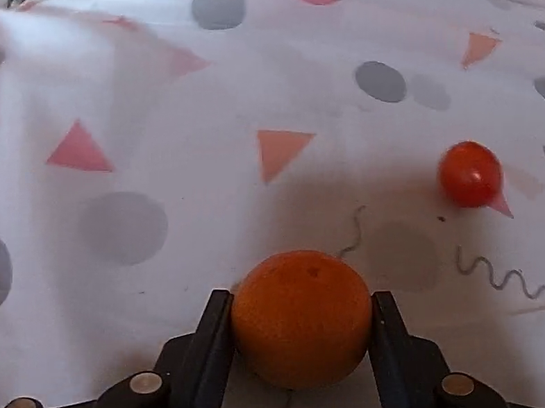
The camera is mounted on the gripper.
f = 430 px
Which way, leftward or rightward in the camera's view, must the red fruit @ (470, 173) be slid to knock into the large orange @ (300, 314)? leftward
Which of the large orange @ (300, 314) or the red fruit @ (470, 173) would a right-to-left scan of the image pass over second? the large orange
